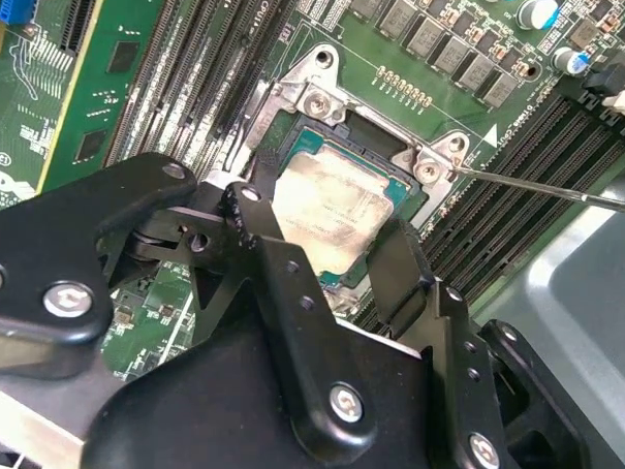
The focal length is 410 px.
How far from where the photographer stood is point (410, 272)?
12.8 centimetres

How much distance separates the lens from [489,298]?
0.18 metres

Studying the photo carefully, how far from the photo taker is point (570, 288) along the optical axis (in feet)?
0.52

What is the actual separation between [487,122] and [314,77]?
63 millimetres

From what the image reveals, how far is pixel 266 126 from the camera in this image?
141 mm

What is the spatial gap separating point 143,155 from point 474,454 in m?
0.10

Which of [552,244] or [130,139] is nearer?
[130,139]

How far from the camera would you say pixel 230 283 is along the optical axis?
98 millimetres

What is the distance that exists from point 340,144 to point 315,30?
1.46 inches

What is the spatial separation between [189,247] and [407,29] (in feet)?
0.30

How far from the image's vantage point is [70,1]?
0.394 feet

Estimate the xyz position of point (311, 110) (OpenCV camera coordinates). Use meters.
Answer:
(0.000, -0.041, 0.134)

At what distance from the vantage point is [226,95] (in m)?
0.14

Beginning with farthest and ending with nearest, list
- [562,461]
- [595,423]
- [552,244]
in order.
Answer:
[552,244] → [595,423] → [562,461]

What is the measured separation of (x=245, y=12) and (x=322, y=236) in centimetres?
7.9

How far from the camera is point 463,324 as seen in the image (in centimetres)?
10.2

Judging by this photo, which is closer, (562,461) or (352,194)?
(562,461)

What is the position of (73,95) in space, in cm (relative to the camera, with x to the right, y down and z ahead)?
(-6.1, -3.6, 10.3)

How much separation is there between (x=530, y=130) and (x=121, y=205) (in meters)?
0.14

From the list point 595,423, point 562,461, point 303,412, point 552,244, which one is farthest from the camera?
point 552,244

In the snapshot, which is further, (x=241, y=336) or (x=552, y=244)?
(x=552, y=244)

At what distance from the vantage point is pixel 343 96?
0.13 meters

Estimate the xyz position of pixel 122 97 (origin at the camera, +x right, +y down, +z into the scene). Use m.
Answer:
(-0.060, -0.043, 0.127)
